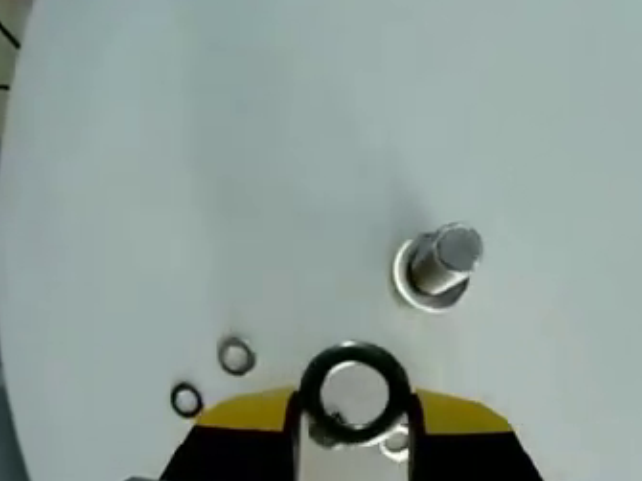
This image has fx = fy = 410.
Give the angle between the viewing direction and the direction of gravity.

14°

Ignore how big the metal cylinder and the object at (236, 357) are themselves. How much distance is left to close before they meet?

8.1 cm

